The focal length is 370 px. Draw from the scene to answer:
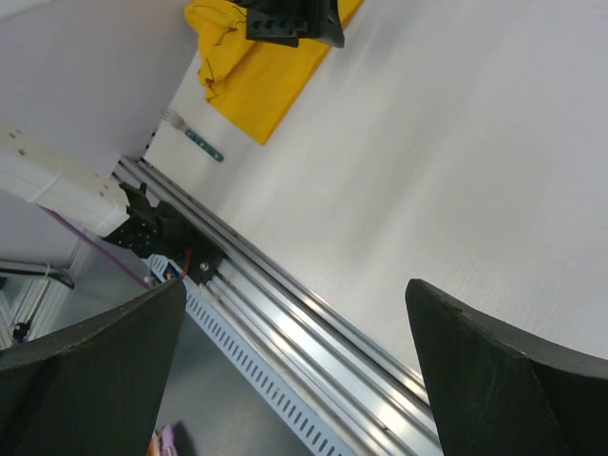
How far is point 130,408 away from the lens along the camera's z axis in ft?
0.329

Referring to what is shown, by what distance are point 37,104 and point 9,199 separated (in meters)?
0.189

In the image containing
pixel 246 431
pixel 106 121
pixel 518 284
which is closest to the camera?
pixel 518 284

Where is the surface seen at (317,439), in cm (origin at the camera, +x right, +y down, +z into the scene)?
(1.7, 25.0, 44.5)

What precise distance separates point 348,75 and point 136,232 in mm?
374

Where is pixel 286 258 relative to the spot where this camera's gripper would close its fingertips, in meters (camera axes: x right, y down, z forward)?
(-0.021, 0.018, 0.373)

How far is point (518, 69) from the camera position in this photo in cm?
39.7

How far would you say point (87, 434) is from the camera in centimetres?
8.0

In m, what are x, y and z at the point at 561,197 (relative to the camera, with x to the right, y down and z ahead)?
(0.250, -0.033, 0.356)

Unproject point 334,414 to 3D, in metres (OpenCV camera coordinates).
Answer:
(0.037, 0.218, 0.440)

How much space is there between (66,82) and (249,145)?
383 millimetres

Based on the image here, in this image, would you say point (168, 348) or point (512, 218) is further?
point (512, 218)

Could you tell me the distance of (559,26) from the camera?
1.259 ft

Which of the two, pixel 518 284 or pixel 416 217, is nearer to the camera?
pixel 518 284

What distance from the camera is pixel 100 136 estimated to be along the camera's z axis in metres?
0.765

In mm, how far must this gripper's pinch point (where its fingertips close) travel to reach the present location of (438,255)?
303

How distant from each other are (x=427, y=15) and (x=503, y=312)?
36.9 cm

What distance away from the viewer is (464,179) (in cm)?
41.0

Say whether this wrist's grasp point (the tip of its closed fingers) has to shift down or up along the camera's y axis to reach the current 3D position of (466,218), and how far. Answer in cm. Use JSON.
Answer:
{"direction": "up", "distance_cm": 3.3}

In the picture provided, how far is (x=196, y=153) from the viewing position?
2.212ft

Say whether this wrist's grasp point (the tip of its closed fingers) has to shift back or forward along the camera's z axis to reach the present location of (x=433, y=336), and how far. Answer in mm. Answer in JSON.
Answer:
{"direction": "back", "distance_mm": 30}

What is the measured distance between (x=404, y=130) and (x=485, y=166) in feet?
0.355

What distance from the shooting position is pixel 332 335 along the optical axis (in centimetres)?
46.2

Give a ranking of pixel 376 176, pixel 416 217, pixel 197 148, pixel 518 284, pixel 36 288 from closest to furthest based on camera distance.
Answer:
pixel 518 284 < pixel 416 217 < pixel 376 176 < pixel 197 148 < pixel 36 288

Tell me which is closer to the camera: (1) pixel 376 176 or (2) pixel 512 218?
(2) pixel 512 218

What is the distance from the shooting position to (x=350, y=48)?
20.71 inches
